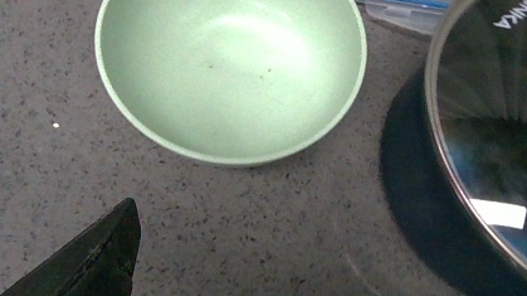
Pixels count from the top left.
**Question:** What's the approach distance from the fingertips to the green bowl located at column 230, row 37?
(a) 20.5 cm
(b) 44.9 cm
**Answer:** a

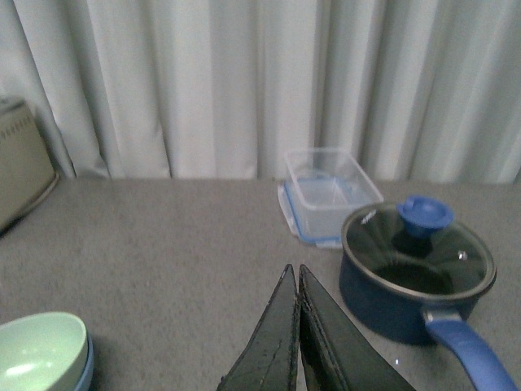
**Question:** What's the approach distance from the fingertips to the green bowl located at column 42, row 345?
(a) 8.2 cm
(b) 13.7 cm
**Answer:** b

